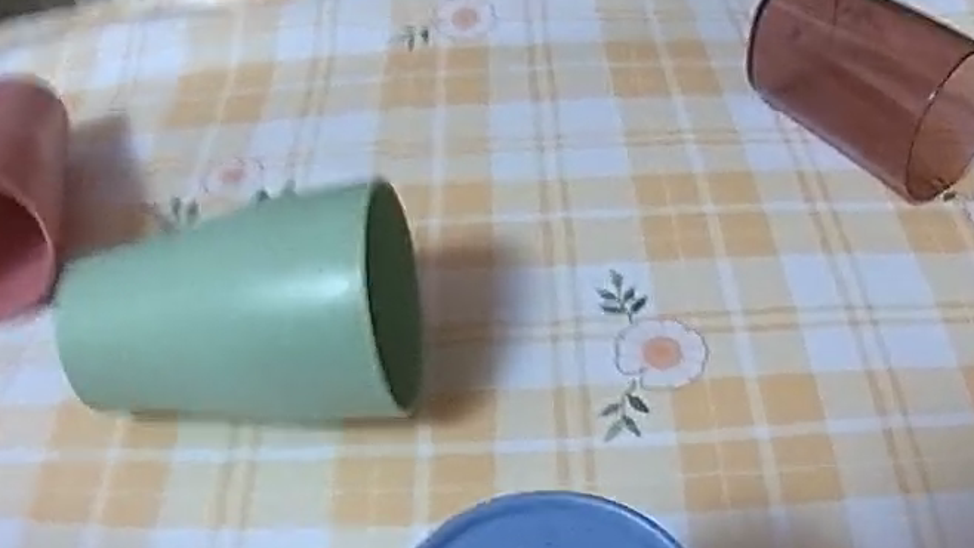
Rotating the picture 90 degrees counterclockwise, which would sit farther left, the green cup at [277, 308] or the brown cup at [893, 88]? the brown cup
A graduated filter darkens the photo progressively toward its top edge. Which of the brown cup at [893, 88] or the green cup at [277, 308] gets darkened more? the brown cup
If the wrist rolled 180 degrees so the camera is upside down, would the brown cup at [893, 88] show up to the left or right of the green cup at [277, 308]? left
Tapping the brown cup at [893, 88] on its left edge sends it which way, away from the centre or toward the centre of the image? away from the centre
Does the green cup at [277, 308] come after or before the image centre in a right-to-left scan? after
